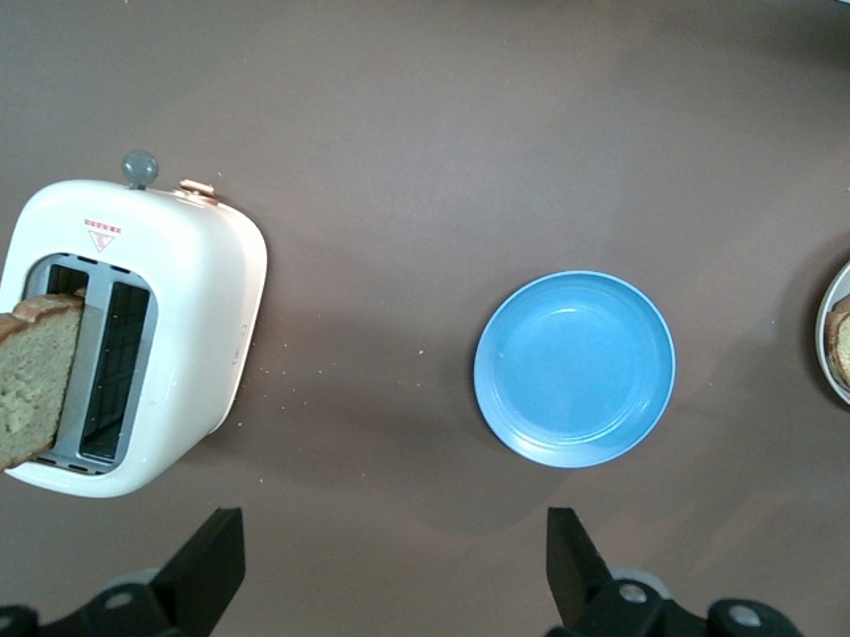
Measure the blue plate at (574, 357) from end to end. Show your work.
True size ≈ 19.9 cm
Opposite edges: (474, 369), (674, 369)
Size in the image = 674 - 474 = 200 px
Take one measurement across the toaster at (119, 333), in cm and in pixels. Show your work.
True size ≈ 22.2 cm
Opposite edges: (80, 495), (155, 189)
Size in the image = sqrt((155 - 80)^2 + (495 - 189)^2) = 315 px
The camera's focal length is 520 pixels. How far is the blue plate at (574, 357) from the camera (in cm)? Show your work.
Depth = focal length * true size / size in the image = 520 * 19.9 / 200 = 51.7 cm
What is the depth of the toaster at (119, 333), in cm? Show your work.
Depth = focal length * true size / size in the image = 520 * 22.2 / 315 = 36.6 cm
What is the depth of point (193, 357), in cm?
37.0
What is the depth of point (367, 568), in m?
0.559
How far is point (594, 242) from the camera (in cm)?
51.1
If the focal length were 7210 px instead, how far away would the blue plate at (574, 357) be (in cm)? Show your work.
Depth = focal length * true size / size in the image = 7210 * 19.9 / 200 = 717.4 cm
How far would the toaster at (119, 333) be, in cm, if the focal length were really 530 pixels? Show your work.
Depth = focal length * true size / size in the image = 530 * 22.2 / 315 = 37.4 cm
